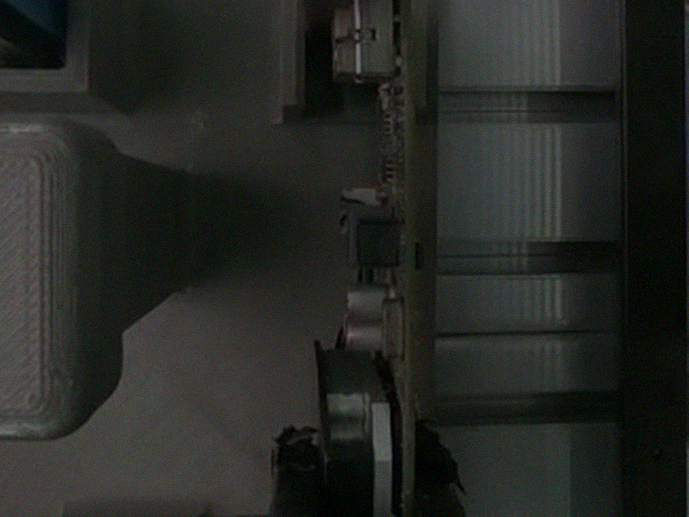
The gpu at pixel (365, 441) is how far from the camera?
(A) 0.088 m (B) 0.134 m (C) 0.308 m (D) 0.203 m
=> B
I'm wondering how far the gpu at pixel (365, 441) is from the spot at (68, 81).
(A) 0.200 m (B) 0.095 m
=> B
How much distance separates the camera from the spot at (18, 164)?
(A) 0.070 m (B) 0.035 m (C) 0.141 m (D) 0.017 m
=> A
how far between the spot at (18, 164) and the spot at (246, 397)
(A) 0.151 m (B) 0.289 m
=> A
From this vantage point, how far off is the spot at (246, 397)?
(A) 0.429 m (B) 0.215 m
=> B
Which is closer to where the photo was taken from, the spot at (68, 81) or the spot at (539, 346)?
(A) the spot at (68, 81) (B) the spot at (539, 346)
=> A
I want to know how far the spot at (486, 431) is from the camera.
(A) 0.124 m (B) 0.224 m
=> B
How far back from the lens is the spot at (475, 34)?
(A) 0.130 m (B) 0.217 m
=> B
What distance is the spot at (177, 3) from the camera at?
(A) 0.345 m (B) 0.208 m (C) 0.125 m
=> B
